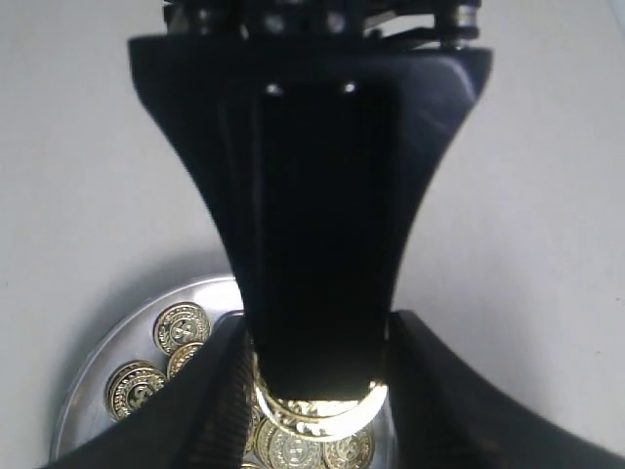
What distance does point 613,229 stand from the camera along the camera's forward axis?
472 mm

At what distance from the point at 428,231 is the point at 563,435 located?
337 millimetres

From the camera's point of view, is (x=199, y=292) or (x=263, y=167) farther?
(x=199, y=292)

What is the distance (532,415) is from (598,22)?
0.65 meters

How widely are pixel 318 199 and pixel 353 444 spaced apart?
27.9 cm

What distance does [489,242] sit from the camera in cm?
41.6

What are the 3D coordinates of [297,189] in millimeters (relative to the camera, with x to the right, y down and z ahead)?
(-2, -4, 79)

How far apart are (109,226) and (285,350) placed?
24.8cm

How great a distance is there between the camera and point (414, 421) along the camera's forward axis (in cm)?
9.5

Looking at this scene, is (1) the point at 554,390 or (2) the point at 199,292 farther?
(1) the point at 554,390

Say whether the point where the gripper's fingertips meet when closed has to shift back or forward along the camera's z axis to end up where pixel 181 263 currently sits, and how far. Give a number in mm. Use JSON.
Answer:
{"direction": "forward", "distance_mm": 205}

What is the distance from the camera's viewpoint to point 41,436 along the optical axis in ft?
0.89

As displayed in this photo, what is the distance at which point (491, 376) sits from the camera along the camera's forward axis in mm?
374

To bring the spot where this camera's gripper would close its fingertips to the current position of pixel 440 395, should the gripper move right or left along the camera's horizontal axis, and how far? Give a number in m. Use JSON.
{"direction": "right", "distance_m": 0.020}

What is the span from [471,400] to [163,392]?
0.05 meters

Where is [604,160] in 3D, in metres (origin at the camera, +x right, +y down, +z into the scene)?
(0.302, -0.056, 0.501)

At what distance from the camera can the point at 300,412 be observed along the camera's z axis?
11.9 cm

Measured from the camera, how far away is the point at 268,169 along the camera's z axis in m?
0.08

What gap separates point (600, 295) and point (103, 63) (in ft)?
1.50

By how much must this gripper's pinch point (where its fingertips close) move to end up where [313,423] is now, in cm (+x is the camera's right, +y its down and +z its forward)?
(-0.1, 1.8, 0.0)

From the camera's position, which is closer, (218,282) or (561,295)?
(218,282)

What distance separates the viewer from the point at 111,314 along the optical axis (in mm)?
302

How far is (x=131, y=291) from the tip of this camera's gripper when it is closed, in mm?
223

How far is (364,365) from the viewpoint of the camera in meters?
0.11

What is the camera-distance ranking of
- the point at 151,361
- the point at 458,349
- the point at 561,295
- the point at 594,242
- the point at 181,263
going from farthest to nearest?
the point at 594,242 > the point at 561,295 > the point at 458,349 > the point at 181,263 > the point at 151,361

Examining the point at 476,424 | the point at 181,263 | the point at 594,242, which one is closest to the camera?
the point at 476,424

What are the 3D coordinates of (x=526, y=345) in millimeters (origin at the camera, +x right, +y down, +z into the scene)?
(175, 105, 394)
